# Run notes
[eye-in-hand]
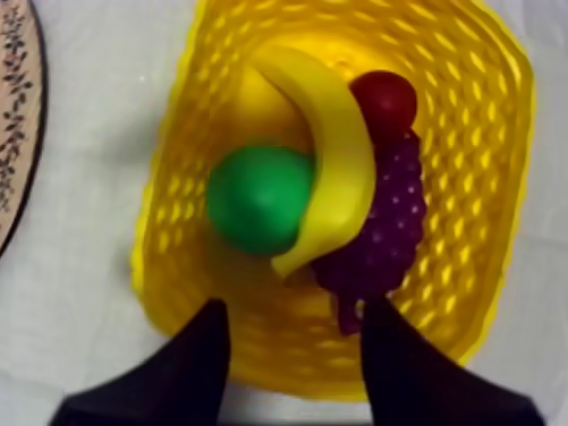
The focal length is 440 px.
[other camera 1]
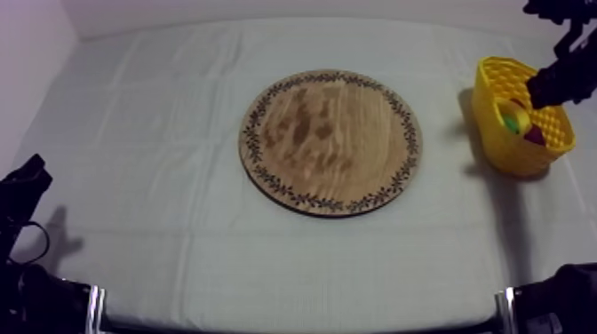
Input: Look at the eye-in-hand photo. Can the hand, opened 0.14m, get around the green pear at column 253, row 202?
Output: yes
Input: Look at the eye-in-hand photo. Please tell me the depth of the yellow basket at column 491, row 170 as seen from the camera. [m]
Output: That's 0.236m.
